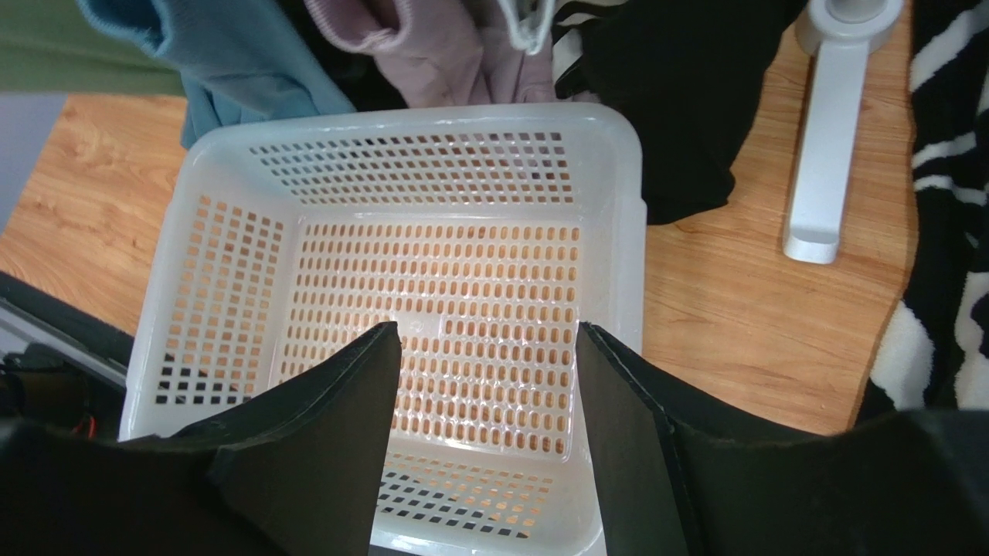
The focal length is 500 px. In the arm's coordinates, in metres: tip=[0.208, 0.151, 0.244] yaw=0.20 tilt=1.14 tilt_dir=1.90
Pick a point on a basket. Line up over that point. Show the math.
Basket: at (407, 120)
Spot straight below the gripper: (575, 371)
Gap right in the image ≈ -0.090 m
Gap up in the image ≈ 0.159 m
Image right, in the arm's axes = (cos(yaw), sin(yaw)) = (cos(0.20), sin(0.20)) = (0.980, 0.199)
Image up, in the arm's axes = (-sin(yaw), cos(yaw)) = (-0.199, 0.980)
Move = gap right × image right + gap up × image up = -0.090 × (0.980, 0.199) + 0.159 × (-0.199, 0.980) = (-0.120, 0.138) m
Target = tip + move = (0.208, 0.151) + (-0.120, 0.138) = (0.088, 0.289) m
Distance to move = √((-0.120)² + 0.138²) = 0.183 m
Lined up already (within 0.02 m)? 0.183 ≥ 0.02, so no
